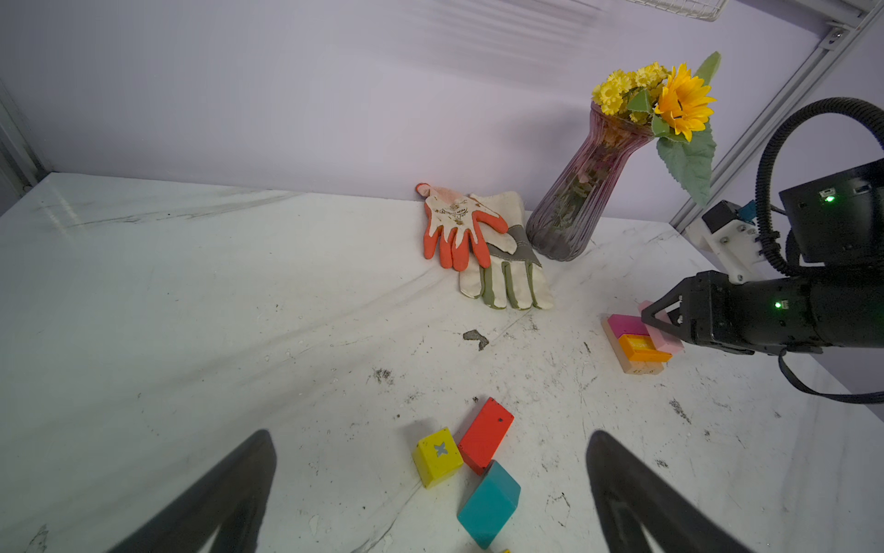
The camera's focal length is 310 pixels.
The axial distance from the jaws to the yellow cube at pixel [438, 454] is 10.3cm.
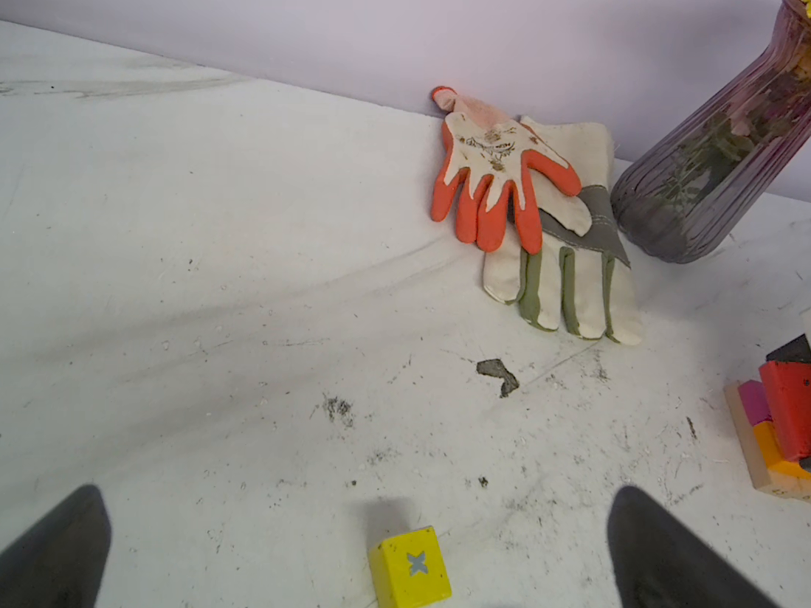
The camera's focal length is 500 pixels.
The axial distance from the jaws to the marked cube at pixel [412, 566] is 8.9cm.
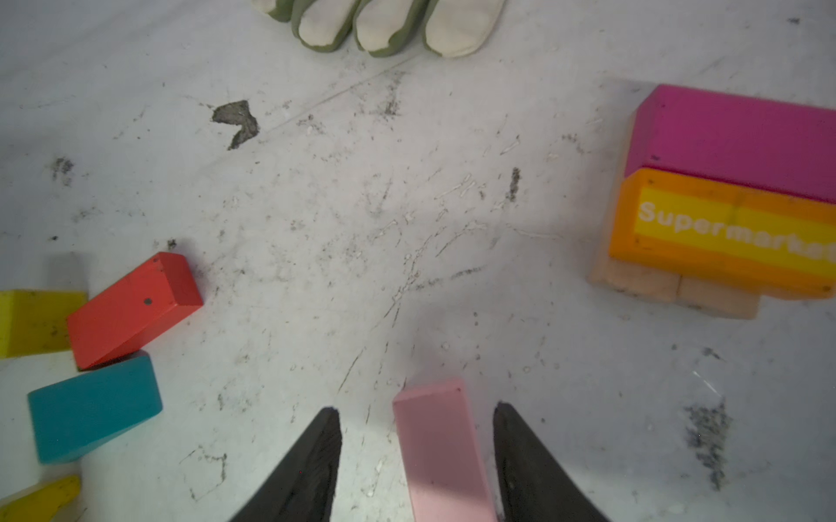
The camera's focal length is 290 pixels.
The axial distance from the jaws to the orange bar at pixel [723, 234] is 2.4cm.
